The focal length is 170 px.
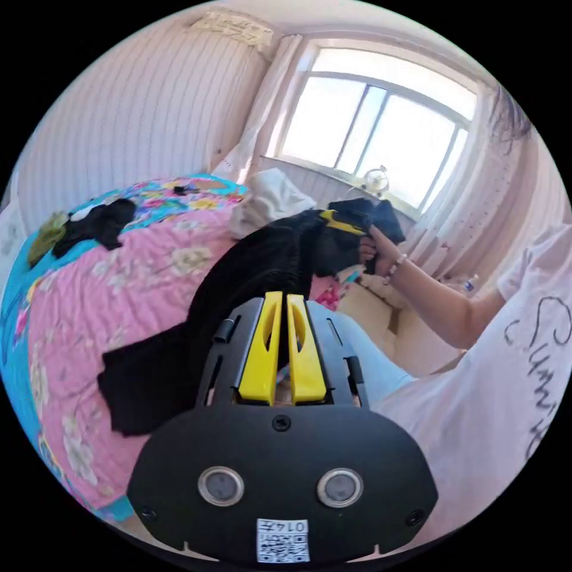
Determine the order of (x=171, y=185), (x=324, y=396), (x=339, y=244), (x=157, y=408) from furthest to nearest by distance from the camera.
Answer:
(x=171, y=185) → (x=339, y=244) → (x=157, y=408) → (x=324, y=396)

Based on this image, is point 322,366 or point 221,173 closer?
point 322,366

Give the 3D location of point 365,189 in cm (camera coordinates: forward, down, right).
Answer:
(130.9, -96.8, 72.2)

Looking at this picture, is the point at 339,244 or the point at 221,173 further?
the point at 221,173

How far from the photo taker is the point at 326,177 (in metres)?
1.428

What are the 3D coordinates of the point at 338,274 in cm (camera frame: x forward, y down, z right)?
(68.8, -7.4, 21.0)

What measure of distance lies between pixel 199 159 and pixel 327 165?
1.410 meters

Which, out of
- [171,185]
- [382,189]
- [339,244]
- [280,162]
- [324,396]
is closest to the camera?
[324,396]

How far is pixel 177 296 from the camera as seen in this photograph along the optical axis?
0.409m

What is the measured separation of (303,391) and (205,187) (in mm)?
1550

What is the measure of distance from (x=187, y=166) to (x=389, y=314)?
269.8 centimetres

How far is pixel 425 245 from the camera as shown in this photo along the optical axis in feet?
3.668

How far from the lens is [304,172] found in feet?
4.902

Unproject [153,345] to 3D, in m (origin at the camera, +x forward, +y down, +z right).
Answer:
(0.284, 0.118, -0.297)

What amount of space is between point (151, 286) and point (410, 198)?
203.6 cm

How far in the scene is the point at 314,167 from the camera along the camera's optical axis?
1508 mm

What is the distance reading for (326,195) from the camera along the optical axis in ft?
4.976

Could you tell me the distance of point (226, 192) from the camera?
1120 mm

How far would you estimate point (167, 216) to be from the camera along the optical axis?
685 millimetres

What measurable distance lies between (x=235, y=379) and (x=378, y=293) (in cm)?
194.0

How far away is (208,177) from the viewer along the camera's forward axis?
135.4 cm

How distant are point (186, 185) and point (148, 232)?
827 millimetres
